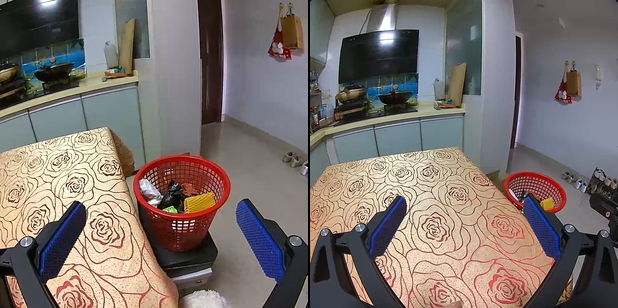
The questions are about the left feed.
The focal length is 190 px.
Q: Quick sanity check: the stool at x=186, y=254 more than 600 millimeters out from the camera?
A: No.
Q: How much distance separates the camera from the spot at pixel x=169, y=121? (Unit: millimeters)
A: Approx. 1112 millimeters.
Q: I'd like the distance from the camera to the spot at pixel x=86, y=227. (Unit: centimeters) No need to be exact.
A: Approx. 29 centimeters.
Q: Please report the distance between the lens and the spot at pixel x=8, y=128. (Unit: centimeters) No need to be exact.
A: Approx. 92 centimeters.
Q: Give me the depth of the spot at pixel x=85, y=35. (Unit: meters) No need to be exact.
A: Approx. 1.32 meters.
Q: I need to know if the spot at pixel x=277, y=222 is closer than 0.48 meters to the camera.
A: No.
